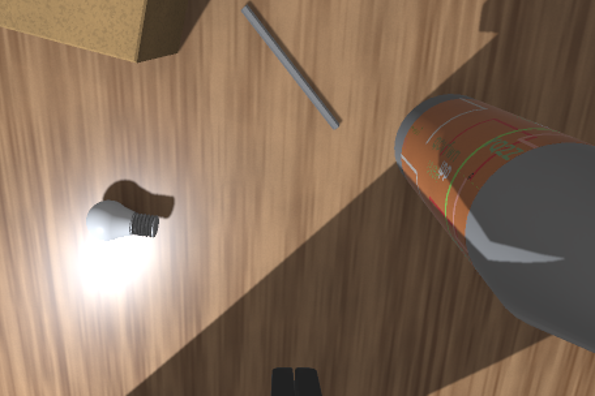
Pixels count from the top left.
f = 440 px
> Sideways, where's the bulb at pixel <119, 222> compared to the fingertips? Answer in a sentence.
For the fingers to line up with the bulb at pixel <119, 222>, the hand should shift 3 inches to the left.
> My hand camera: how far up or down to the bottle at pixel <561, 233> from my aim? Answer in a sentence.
In the tool frame, the bottle at pixel <561, 233>'s up/down displacement from the approach line is 2 inches up.
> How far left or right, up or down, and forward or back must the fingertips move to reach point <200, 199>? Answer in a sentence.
I can touch point <200, 199> with my fingertips by moving 2 inches to the left, 0 inches up and 5 inches forward.
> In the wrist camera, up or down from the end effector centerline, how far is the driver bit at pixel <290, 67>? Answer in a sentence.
The TCP, moving up or down in the tool frame to center on the driver bit at pixel <290, 67>, needs to go 3 inches up.
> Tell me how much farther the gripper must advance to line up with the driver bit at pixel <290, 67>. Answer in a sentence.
The approach depth from the fingertips to the driver bit at pixel <290, 67> is about 5 inches.
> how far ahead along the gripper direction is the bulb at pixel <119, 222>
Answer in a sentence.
The approach depth from the fingertips to the bulb at pixel <119, 222> is about 4 inches.
